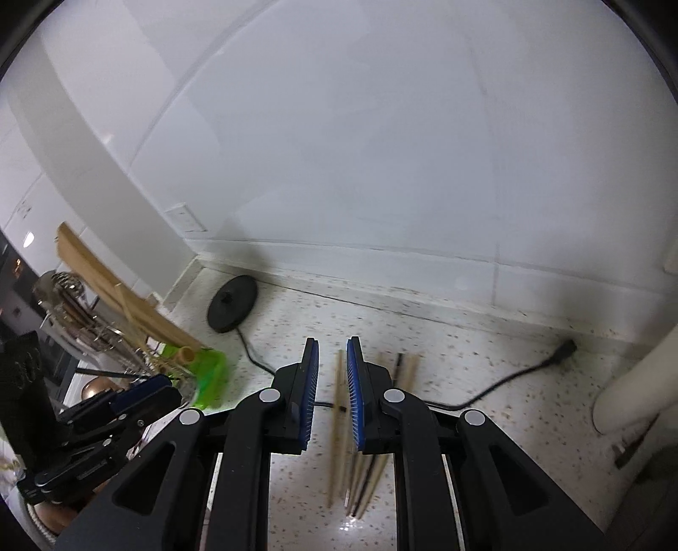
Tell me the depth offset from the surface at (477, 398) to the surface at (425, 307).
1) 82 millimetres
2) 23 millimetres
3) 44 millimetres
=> 1
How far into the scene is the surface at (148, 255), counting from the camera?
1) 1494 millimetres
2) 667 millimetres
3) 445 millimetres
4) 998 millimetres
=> 2
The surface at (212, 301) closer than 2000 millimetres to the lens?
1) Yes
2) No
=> 1
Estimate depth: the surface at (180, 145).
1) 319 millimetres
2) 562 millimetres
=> 1
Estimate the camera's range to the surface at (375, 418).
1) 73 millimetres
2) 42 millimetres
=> 1
